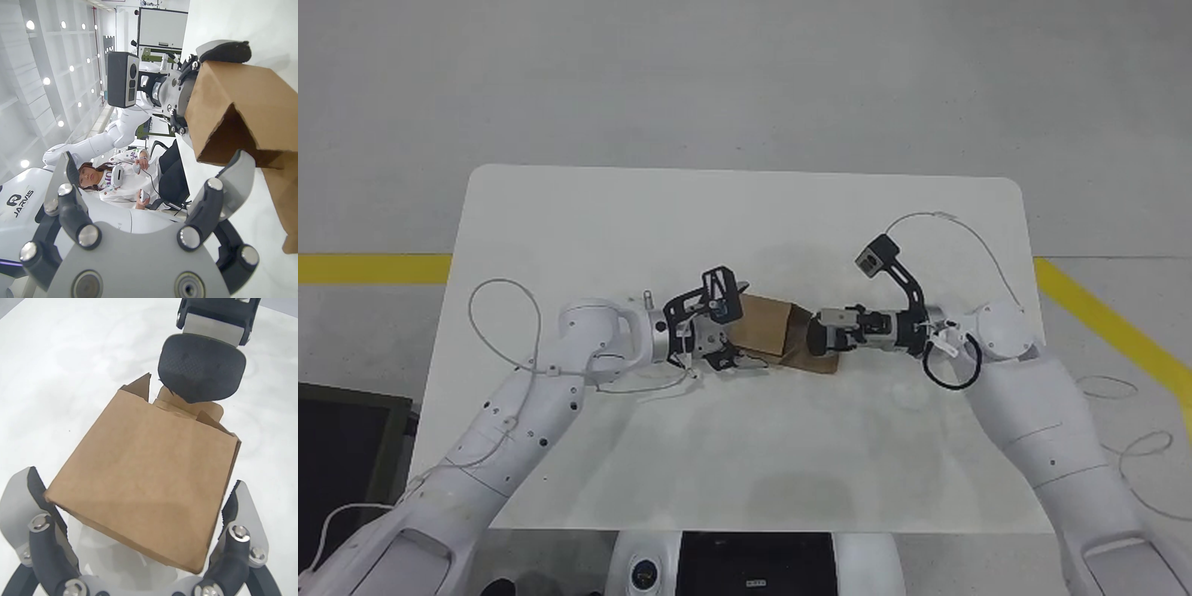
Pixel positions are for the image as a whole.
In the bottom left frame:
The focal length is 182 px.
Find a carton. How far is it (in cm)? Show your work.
Location: (142, 483)
Edge pixels: (87, 431), (217, 514)
Size in the image = √((217 - 87)² + (514 - 431)²) = 154 px
Physical size ≈ 8.1 cm
Depth = focal length × physical size / size in the image = 182 × 8.1 / 154 = 9.6 cm
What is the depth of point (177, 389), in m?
0.134
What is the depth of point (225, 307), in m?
0.111
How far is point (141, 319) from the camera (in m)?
0.295
